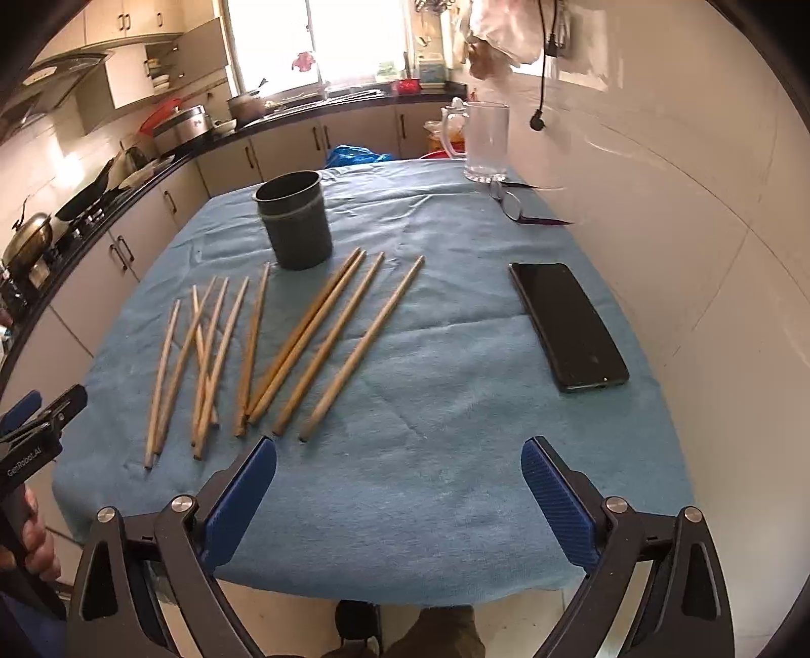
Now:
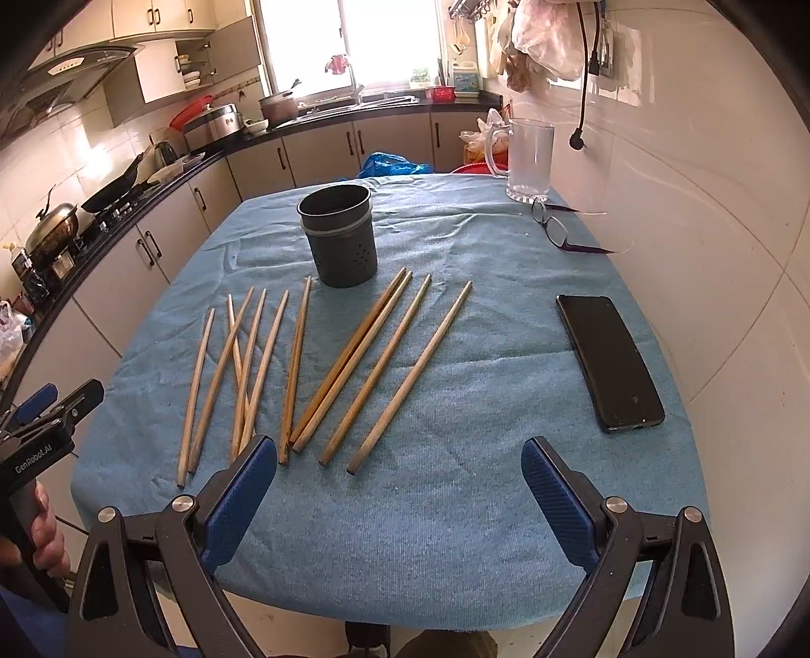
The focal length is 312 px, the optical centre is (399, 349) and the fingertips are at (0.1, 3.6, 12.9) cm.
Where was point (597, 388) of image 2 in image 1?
[553, 349]
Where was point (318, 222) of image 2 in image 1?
[271, 207]
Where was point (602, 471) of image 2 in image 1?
[563, 432]
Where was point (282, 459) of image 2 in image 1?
[238, 432]
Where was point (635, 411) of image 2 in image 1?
[595, 370]
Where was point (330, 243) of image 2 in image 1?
[284, 227]
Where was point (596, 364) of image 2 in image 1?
[552, 326]
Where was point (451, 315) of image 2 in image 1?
[402, 288]
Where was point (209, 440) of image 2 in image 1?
[174, 421]
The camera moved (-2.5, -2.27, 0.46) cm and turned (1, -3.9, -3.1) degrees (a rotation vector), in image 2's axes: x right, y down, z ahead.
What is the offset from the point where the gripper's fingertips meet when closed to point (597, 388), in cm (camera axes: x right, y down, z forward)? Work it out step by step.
In image 1: (553, 349)
Lens distortion: too large to triangulate
Estimated depth ≈ 23.0 cm
Right of the camera ≈ 17.2 cm
Down from the camera ≈ 3.3 cm
From the fingertips = (right, down, depth) - fingertips = (17.2, 3.3, 23.0) - (0.1, 3.6, 12.9) = (17.1, -0.3, 10.1) cm
Between the fingers? no
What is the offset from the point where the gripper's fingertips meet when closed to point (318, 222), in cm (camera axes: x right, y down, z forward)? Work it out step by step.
In image 1: (271, 207)
Lens distortion: too large to triangulate
Estimated depth ≈ 29.0 cm
Right of the camera ≈ -8.2 cm
Down from the camera ≈ -12.9 cm
From the fingertips = (right, down, depth) - fingertips = (-8.2, -12.9, 29.0) - (0.1, 3.6, 12.9) = (-8.3, -16.5, 16.1) cm
Between the fingers? no
